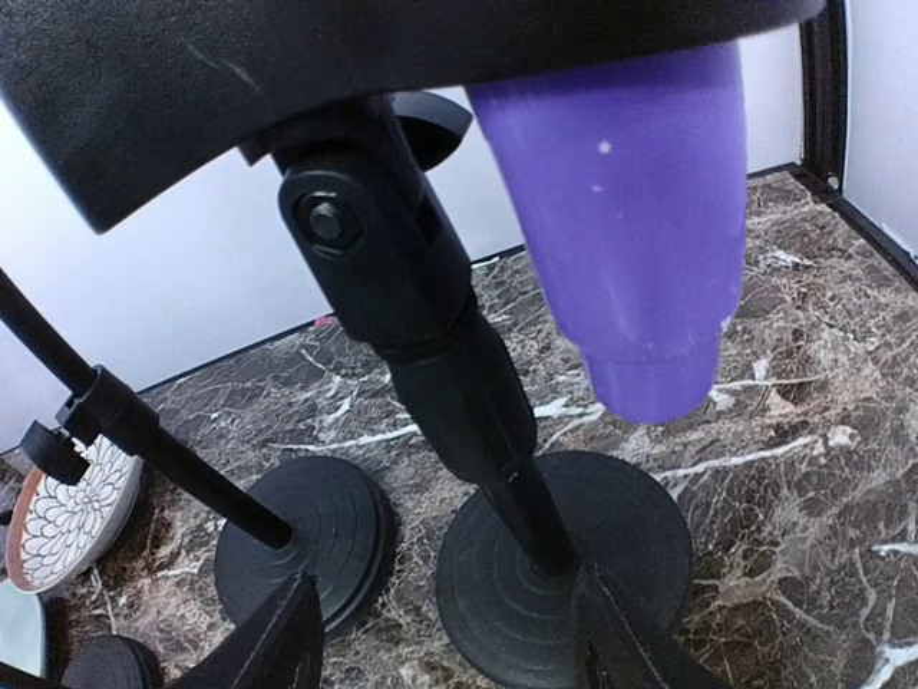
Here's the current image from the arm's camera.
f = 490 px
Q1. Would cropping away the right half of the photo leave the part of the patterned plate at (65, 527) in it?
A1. Yes

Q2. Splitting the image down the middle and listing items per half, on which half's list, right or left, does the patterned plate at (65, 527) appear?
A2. Left

